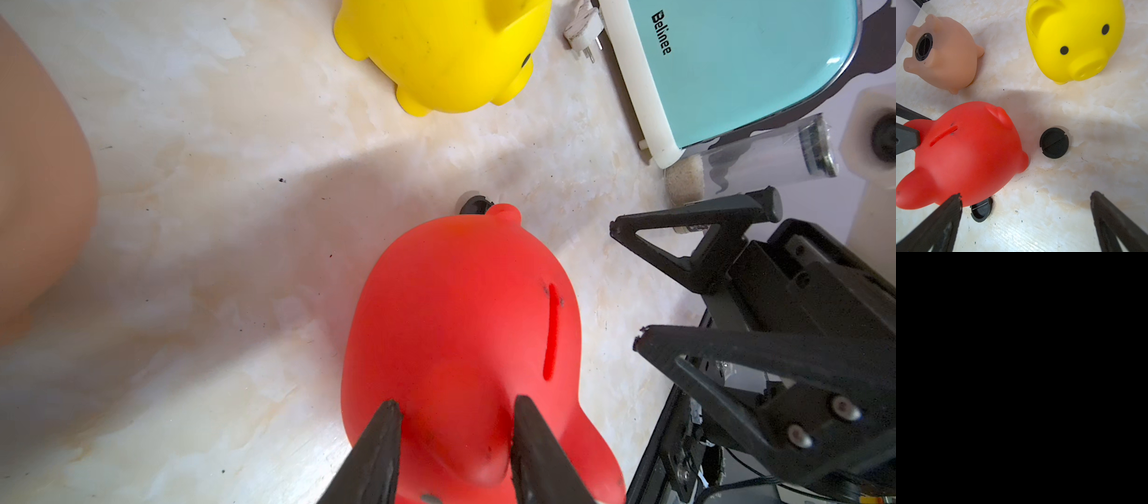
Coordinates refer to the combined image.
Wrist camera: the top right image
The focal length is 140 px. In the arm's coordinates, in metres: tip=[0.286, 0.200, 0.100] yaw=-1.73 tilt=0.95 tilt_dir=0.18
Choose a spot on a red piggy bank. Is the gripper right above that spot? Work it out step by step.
Red piggy bank: at (968, 152)
Going straight down, the gripper lands at: (1057, 195)
Error right in the image: about -0.052 m
Error up in the image: about 0.033 m
Image right, in the arm's axes = (cos(yaw), sin(yaw)) = (cos(-1.73), sin(-1.73)) = (-0.159, -0.987)
Image up, in the arm's axes = (-sin(yaw), cos(yaw)) = (0.987, -0.159)
Move = error right * image right + error up * image up = -0.052 * (-0.159, -0.987) + 0.033 * (0.987, -0.159) = (0.041, 0.046) m
New position = tip + move = (0.286, 0.200) + (0.041, 0.046) = (0.327, 0.246) m
Length of the move = sqrt(0.041^2 + 0.046^2) = 0.062 m
Lined up (within 0.02 m)? 0.062 >= 0.02, so no
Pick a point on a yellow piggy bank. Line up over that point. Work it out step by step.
Yellow piggy bank: at (1075, 37)
Going straight down, the gripper lands at: (1057, 195)
Error right in the image: about 0.048 m
Error up in the image: about 0.125 m
Image right, in the arm's axes = (cos(yaw), sin(yaw)) = (cos(-1.73), sin(-1.73)) = (-0.159, -0.987)
Image up, in the arm's axes = (-sin(yaw), cos(yaw)) = (0.987, -0.159)
Move = error right * image right + error up * image up = 0.048 * (-0.159, -0.987) + 0.125 * (0.987, -0.159) = (0.116, -0.067) m
New position = tip + move = (0.286, 0.200) + (0.116, -0.067) = (0.402, 0.133) m
Length of the move = sqrt(0.116^2 + (-0.067)^2) = 0.134 m
Lined up before the move (within 0.02 m)? 0.134 >= 0.02, so no
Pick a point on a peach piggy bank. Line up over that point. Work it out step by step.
Peach piggy bank: at (942, 52)
Going straight down, the gripper lands at: (1057, 195)
Error right in the image: about -0.140 m
Error up in the image: about 0.183 m
Image right, in the arm's axes = (cos(yaw), sin(yaw)) = (cos(-1.73), sin(-1.73)) = (-0.159, -0.987)
Image up, in the arm's axes = (-sin(yaw), cos(yaw)) = (0.987, -0.159)
Move = error right * image right + error up * image up = -0.140 * (-0.159, -0.987) + 0.183 * (0.987, -0.159) = (0.203, 0.109) m
New position = tip + move = (0.286, 0.200) + (0.203, 0.109) = (0.489, 0.309) m
Length of the move = sqrt(0.203^2 + 0.109^2) = 0.230 m
Lined up before the move (within 0.02 m)? 0.230 >= 0.02, so no
